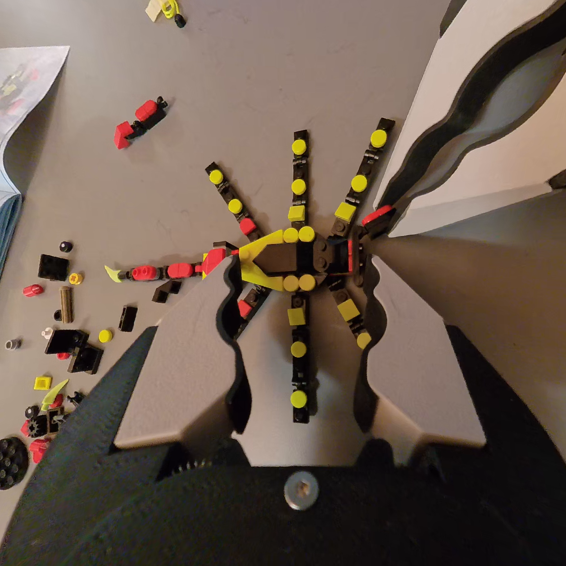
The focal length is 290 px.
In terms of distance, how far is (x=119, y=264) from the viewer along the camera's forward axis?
20.5 centimetres

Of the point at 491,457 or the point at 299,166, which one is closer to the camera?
the point at 491,457

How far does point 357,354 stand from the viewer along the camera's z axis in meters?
0.144

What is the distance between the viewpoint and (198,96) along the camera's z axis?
0.205 m

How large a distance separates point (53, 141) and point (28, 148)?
1.00 inches

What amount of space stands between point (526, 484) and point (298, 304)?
0.109 meters

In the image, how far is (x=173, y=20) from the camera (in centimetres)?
22.3

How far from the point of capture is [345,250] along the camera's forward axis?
0.137m

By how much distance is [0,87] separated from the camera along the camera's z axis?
10.48 inches

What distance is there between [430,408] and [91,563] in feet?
0.219

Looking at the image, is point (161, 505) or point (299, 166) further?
point (299, 166)

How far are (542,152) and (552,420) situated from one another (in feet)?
0.361

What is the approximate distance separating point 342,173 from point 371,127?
0.030 metres

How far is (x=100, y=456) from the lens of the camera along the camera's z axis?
6.1 centimetres

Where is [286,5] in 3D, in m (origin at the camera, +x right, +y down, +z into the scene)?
(0.004, -0.177, 0.192)

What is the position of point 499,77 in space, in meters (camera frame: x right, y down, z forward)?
(0.074, -0.070, 0.095)

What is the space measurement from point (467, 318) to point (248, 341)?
4.46 inches

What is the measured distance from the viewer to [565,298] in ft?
0.385

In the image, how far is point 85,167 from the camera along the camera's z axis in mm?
229

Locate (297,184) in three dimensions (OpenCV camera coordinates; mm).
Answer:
(9, -54, 162)
